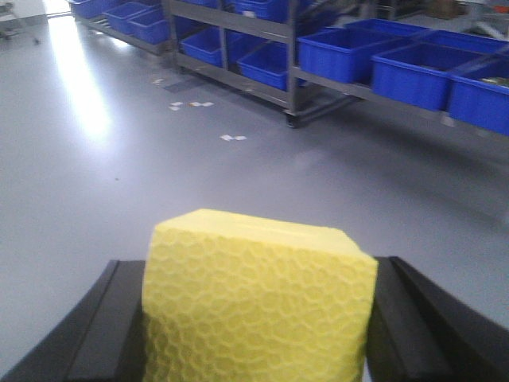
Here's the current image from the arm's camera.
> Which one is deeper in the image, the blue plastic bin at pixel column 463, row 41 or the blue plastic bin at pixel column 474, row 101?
blue plastic bin at pixel column 463, row 41
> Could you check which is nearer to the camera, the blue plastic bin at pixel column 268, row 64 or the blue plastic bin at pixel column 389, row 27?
blue plastic bin at pixel column 389, row 27
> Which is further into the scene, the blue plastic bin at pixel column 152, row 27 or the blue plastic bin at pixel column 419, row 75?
blue plastic bin at pixel column 152, row 27
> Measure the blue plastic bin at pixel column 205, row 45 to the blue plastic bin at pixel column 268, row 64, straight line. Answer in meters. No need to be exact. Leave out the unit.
0.69
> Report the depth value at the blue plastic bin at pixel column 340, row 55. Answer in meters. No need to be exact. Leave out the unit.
1.92
